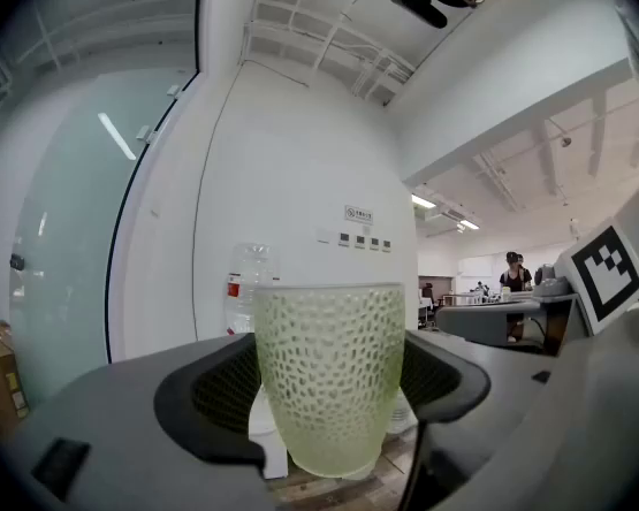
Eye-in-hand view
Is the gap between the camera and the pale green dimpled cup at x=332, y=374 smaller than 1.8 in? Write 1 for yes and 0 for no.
0

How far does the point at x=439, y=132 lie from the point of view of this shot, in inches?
Estimated at 46.4 in.

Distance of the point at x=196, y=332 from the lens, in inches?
It's about 31.8 in away.

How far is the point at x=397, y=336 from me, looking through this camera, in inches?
Somewhere near 3.6 in.

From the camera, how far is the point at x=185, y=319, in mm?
About 794 mm.

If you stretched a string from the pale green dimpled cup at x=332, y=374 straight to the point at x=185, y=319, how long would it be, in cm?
Around 106.4 cm.

